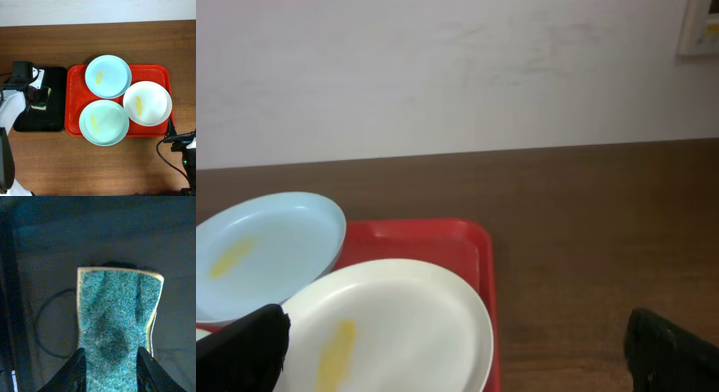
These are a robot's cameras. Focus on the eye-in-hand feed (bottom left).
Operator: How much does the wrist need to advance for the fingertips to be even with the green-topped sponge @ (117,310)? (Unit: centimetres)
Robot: Something like 2.5 cm.
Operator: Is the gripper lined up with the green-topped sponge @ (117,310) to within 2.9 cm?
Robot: yes
